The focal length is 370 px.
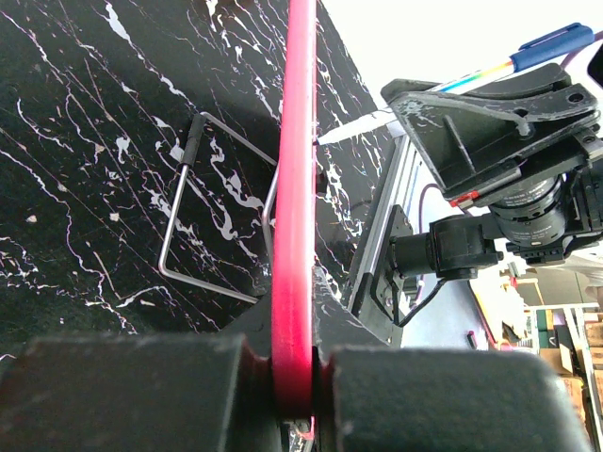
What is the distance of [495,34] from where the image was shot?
1.915 feet

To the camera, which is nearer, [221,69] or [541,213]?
[541,213]

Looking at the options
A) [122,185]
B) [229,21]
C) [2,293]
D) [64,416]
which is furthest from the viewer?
[229,21]

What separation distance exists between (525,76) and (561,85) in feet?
0.071

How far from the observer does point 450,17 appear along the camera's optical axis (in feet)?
1.917

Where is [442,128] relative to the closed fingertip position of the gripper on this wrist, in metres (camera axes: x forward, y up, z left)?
(0.082, 0.083, -0.090)

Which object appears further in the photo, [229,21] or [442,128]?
[229,21]

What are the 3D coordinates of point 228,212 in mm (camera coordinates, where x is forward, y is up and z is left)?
(338, 16, 68)

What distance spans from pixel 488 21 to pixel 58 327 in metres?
0.686

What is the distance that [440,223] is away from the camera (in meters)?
0.518

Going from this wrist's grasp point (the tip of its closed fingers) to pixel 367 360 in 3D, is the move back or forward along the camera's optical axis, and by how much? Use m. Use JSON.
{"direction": "back", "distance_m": 0.111}

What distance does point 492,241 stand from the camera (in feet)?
1.580

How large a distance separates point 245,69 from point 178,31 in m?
0.082

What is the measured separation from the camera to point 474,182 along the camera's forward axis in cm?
24.6

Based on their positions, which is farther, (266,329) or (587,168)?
(587,168)

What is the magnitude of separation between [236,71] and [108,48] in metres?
0.138

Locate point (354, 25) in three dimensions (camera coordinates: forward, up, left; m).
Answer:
(0.629, 0.352, -0.090)

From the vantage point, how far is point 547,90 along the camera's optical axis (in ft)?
0.766

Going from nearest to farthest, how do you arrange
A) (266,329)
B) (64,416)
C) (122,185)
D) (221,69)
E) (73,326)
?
(64,416), (266,329), (73,326), (122,185), (221,69)

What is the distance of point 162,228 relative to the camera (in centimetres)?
28.2

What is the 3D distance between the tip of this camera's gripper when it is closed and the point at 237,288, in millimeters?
191

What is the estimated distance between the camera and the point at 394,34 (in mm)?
626

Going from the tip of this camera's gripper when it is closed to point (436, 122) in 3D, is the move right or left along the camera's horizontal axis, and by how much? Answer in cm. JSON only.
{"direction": "right", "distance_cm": 8.5}

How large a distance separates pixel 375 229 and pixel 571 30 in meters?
0.384

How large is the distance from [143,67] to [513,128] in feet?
0.917

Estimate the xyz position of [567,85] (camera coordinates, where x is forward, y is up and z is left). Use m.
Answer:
(0.233, 0.093, -0.170)

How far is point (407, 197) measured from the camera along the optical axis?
69.4cm
